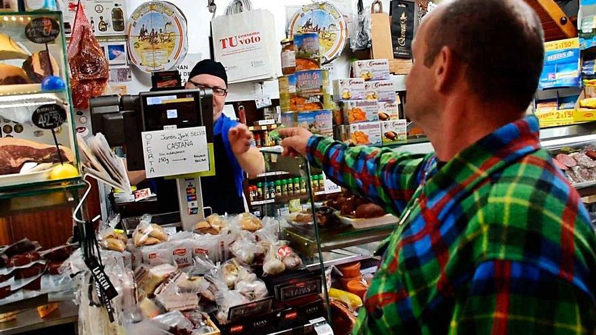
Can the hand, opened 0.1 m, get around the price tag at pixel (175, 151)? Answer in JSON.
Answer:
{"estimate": false}
